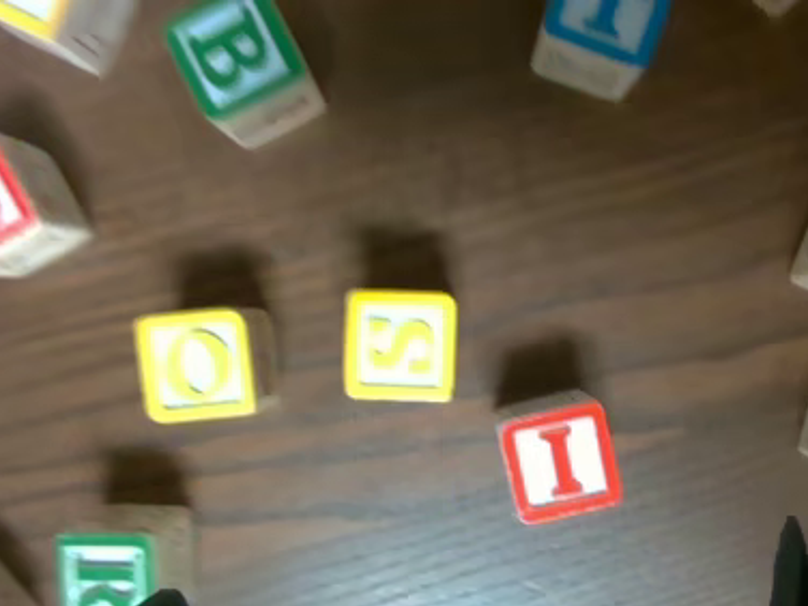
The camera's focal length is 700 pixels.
the yellow block at (402, 321) width estimate	3 cm
